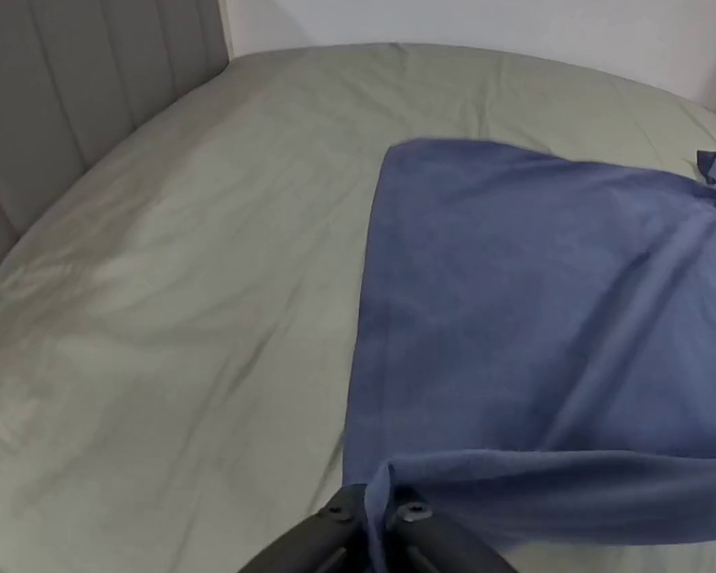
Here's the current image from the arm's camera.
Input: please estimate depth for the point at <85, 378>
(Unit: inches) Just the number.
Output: 8.9
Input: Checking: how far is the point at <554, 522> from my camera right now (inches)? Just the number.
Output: 4.7
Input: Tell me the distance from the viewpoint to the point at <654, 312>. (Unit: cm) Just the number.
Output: 23.1
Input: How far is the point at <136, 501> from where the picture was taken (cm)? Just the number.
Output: 16.8
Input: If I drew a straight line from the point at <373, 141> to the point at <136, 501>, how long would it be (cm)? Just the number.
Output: 41.7
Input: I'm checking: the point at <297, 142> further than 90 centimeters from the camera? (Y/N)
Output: N
